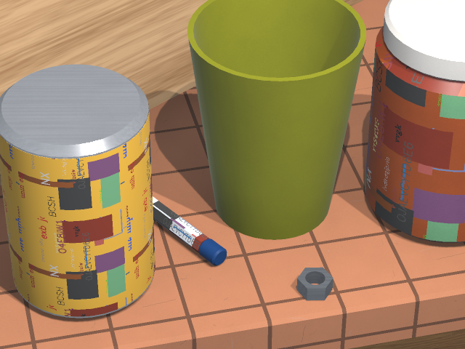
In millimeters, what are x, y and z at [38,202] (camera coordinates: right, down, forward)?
(-92, 13, 688)

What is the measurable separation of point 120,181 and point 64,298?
75mm

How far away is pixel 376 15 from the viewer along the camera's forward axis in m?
0.962

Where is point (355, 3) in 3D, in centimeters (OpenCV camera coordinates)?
(8.2, -11.4, 97.2)

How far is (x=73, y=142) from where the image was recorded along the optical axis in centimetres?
67.0

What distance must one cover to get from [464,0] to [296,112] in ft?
0.358

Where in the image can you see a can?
[78, 190]

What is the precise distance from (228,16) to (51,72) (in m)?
0.110

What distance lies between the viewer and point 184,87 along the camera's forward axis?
89.1cm

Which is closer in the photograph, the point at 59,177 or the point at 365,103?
the point at 59,177

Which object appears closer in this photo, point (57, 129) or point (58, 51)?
point (57, 129)

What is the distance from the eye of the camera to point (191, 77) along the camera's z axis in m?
0.891

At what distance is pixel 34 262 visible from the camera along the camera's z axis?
71.6 centimetres

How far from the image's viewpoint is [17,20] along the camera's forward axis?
2.527ft

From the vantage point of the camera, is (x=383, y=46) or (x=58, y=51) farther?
(x=58, y=51)

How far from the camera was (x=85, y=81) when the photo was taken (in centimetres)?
70.8

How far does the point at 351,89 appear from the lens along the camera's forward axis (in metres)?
0.738
